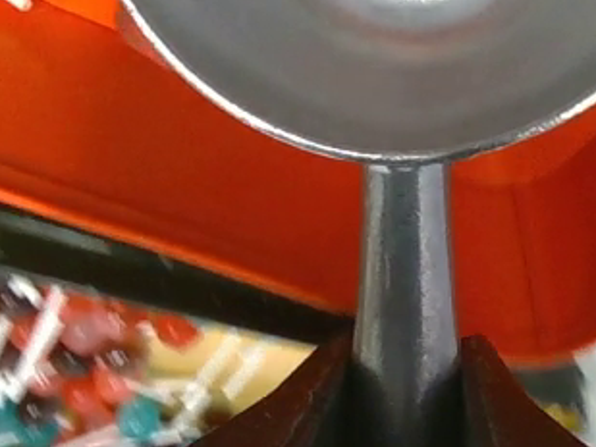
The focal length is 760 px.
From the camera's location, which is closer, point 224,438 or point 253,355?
point 224,438

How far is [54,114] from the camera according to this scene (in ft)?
0.516

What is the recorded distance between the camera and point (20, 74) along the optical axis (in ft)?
0.518

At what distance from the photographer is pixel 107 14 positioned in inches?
6.65

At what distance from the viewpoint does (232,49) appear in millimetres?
112

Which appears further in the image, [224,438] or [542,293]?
[542,293]

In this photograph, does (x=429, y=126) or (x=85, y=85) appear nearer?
(x=429, y=126)

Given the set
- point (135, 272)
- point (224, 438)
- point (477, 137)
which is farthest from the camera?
point (135, 272)

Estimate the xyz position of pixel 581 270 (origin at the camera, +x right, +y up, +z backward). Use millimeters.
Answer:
(61, -10, -157)

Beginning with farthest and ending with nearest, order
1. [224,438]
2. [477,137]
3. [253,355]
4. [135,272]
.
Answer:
1. [253,355]
2. [135,272]
3. [477,137]
4. [224,438]

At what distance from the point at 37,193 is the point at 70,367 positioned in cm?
10.7

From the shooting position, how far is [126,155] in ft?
0.523

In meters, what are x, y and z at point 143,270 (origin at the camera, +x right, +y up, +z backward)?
(-0.030, -0.010, -0.158)

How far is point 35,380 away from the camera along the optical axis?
24.2 centimetres

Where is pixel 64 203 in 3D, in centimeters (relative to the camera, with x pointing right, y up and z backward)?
(-4.1, 0.3, -14.7)

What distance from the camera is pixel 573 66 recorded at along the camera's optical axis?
0.355 ft

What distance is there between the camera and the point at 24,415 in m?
0.262

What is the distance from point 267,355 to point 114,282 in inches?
3.82

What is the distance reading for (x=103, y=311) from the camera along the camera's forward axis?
0.220 meters

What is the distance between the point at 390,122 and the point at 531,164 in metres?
0.074

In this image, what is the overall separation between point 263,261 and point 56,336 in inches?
3.82

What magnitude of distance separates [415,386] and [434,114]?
0.042 metres
